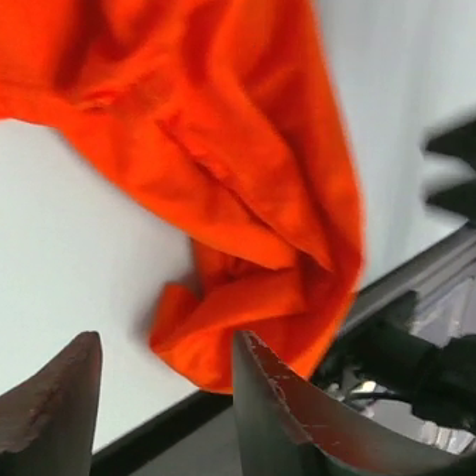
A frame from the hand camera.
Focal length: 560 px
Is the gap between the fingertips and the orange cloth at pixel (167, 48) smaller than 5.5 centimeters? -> no
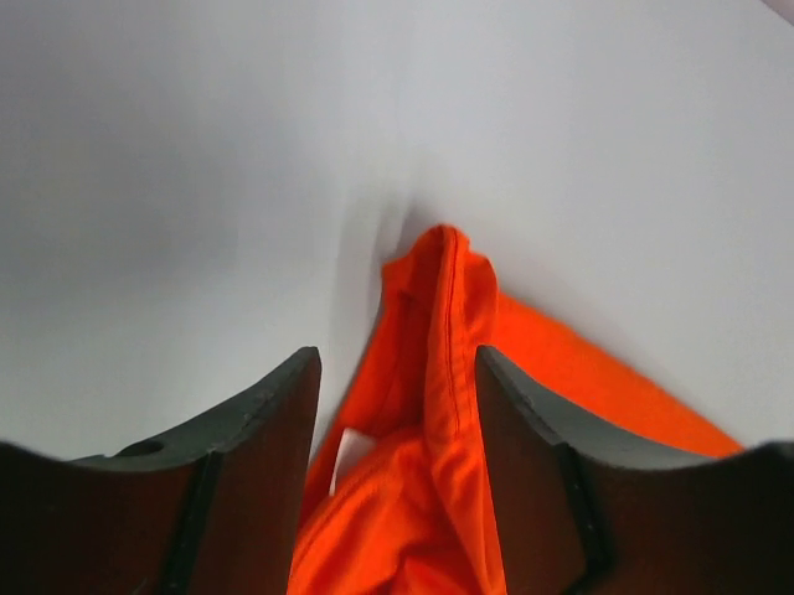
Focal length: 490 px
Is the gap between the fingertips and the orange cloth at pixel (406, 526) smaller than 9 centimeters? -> no
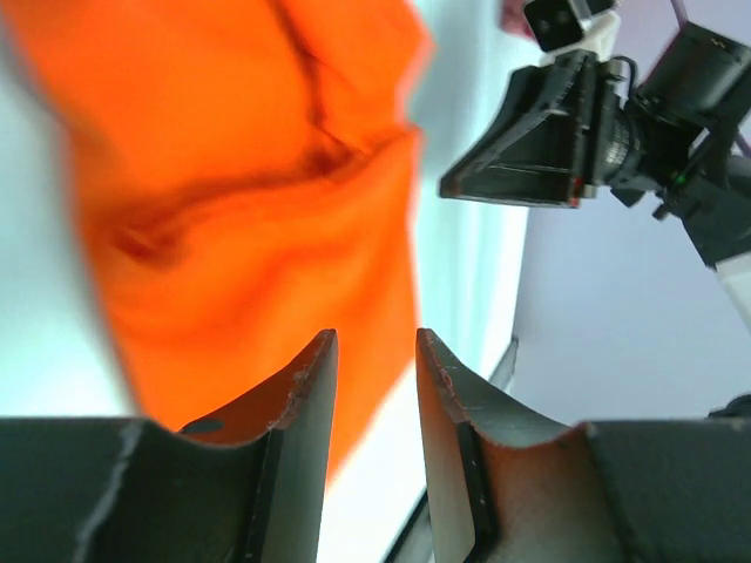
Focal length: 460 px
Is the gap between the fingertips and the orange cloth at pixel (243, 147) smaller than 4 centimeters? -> no
